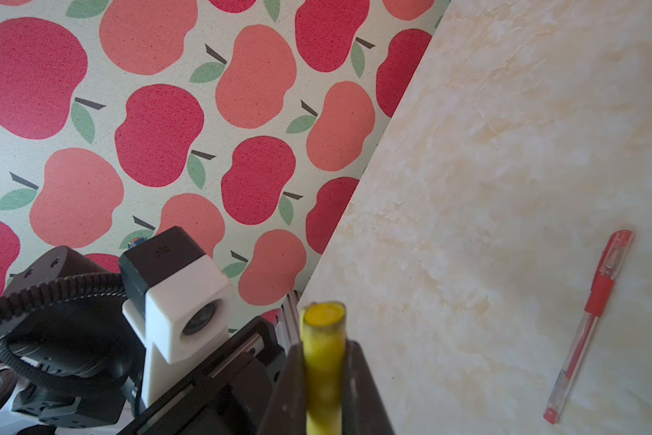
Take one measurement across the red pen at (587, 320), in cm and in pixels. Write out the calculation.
Actual span ~ 15.3 cm
Opposite edges: (547, 420), (624, 230)
Span in the image = sqrt((624 - 547)**2 + (420 - 230)**2) = 205 px
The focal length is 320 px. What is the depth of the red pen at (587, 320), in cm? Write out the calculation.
Distance from the camera = focal length * actual span / span in the image = 320 * 15.3 / 205 = 23.9 cm
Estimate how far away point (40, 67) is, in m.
0.53
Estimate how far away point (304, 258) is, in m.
0.76
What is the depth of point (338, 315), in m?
0.08
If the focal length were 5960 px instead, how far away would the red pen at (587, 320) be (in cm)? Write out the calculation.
Distance from the camera = focal length * actual span / span in the image = 5960 * 15.3 / 205 = 444.8 cm
